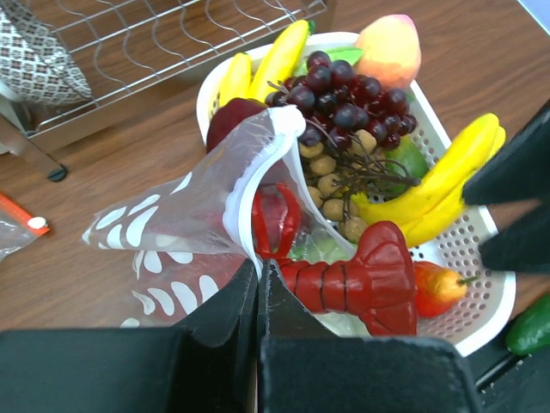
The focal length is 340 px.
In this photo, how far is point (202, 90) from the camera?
0.34 meters

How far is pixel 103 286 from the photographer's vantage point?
1.186 feet

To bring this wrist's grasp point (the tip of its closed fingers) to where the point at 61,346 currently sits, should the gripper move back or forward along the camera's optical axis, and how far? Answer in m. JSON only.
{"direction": "back", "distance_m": 0.116}

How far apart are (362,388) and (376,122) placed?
0.938ft

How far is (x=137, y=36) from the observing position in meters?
0.43

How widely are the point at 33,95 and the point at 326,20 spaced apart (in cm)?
35.0

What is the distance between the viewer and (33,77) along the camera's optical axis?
1.013 feet

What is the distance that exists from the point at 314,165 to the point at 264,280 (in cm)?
21.1

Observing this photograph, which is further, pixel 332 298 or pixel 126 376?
pixel 332 298

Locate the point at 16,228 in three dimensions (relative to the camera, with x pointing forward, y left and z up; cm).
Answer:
(36.0, 28.7, -2.1)

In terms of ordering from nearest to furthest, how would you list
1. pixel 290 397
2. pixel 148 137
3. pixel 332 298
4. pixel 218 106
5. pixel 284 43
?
pixel 290 397
pixel 332 298
pixel 284 43
pixel 218 106
pixel 148 137

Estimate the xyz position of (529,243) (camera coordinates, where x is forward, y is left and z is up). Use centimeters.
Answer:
(10.8, -8.2, -1.1)

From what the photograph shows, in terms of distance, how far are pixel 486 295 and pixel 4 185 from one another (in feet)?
1.77

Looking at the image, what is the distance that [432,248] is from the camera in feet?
1.31

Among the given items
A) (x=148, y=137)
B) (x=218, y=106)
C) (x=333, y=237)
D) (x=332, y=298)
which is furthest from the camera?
(x=148, y=137)

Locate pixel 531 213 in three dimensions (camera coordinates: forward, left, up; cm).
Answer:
(10.7, -8.1, -0.1)

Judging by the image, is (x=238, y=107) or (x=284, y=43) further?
(x=284, y=43)

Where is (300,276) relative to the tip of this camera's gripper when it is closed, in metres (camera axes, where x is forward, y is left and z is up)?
(0.059, -0.020, -0.017)

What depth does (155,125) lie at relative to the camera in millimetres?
425

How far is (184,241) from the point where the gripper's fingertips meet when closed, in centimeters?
7.3

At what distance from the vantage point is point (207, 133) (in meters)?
0.29

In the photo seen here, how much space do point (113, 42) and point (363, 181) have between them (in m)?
0.36

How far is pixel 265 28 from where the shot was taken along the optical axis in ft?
1.45

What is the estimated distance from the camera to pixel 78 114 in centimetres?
38.1

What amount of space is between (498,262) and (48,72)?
38.1 cm

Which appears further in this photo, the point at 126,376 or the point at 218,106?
the point at 218,106

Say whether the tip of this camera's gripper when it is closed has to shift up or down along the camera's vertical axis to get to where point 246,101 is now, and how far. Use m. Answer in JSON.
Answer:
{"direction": "up", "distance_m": 0.116}
